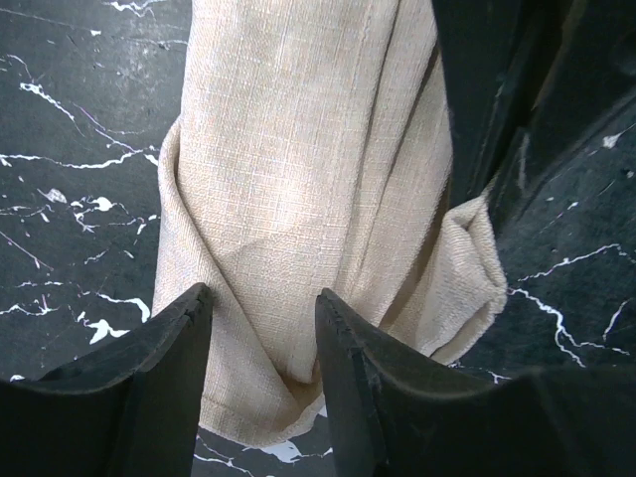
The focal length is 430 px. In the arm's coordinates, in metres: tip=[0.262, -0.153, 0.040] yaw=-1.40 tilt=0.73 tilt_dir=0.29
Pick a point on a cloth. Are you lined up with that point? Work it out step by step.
Cloth: pixel (306, 154)
Where the gripper would land if lowered straight down: (264, 286)
Offset right in the picture ≈ 0.014 m
Offset up in the picture ≈ 0.048 m
Picture right, in the arm's axes = (cos(yaw), sin(yaw)) = (cos(-1.40), sin(-1.40)) = (0.170, -0.985)
Picture up, in the arm's axes = (-sin(yaw), cos(yaw)) = (0.985, 0.170)
Move = offset right × picture right + offset up × picture up = 0.014 × (0.170, -0.985) + 0.048 × (0.985, 0.170) = (0.050, -0.006) m
Goal = tip + move = (0.262, -0.153) + (0.050, -0.006) = (0.312, -0.159) m
Distance to move = √(0.050² + (-0.006)²) = 0.050 m
Lined up (within 0.02 m)? 0.050 ≥ 0.02, so no
